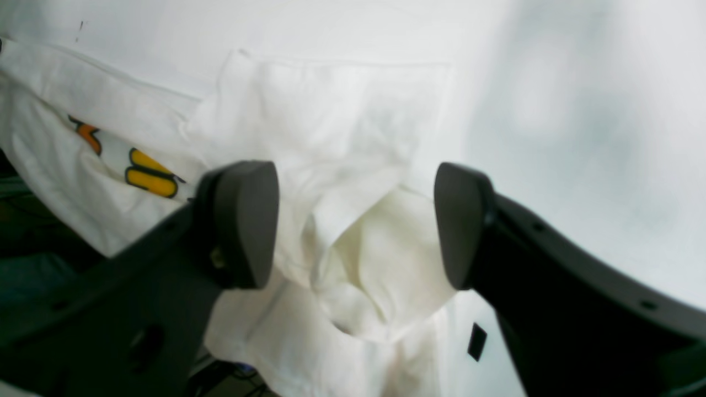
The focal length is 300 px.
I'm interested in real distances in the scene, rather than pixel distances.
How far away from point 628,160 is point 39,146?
0.560 m

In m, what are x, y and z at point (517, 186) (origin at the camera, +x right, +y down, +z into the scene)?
(0.115, -0.009, 0.212)

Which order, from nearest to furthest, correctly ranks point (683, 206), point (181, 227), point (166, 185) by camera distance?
point (181, 227) < point (683, 206) < point (166, 185)

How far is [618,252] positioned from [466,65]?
16.1 centimetres

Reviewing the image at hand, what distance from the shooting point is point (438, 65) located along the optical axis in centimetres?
22.0

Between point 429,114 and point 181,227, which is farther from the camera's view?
point 429,114

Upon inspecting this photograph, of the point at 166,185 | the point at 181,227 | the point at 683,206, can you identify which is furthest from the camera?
the point at 166,185

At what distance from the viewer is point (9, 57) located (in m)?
0.334

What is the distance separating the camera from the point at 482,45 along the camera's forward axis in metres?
0.213

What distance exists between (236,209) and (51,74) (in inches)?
15.89

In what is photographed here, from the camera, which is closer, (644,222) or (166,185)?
(644,222)

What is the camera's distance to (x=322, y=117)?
0.231m

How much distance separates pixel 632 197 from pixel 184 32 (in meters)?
0.378

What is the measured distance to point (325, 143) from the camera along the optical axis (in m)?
0.233

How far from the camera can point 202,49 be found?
0.272m

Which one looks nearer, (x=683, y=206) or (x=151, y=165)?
(x=683, y=206)

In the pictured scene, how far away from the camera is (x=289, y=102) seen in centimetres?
23.0

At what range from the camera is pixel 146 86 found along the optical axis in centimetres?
29.4

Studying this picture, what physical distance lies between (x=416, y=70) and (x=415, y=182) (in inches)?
3.25

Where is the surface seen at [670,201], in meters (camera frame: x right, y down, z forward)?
(0.198, 0.002, 0.185)

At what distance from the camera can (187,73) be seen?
0.907 feet

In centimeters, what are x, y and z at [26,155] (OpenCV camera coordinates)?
(-39.5, -5.3, 35.8)

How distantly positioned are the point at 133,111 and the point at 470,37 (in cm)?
29.8
